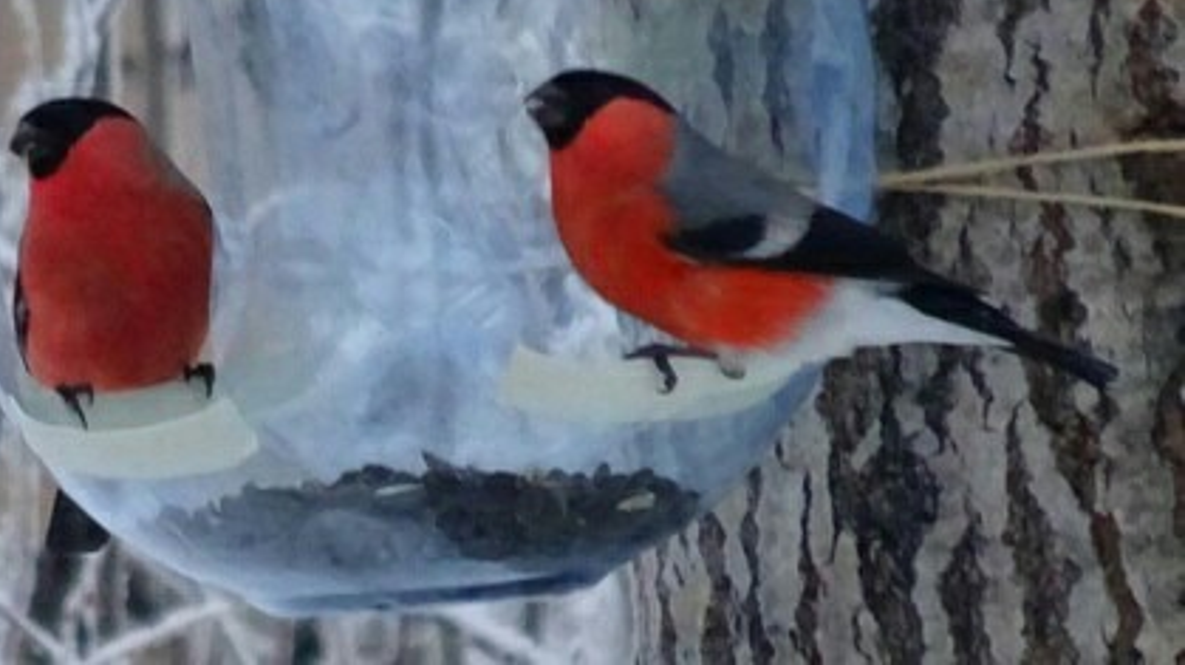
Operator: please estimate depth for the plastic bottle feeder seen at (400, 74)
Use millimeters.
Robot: 1111 mm
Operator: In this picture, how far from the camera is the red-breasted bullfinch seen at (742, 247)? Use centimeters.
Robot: 110.6 cm
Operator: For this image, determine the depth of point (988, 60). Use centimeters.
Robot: 122.6 cm
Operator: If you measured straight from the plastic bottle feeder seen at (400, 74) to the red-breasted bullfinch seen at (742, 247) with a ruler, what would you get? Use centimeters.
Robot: 8.7 cm
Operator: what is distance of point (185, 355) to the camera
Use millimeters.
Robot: 1123 mm
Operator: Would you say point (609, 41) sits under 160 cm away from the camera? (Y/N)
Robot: Y
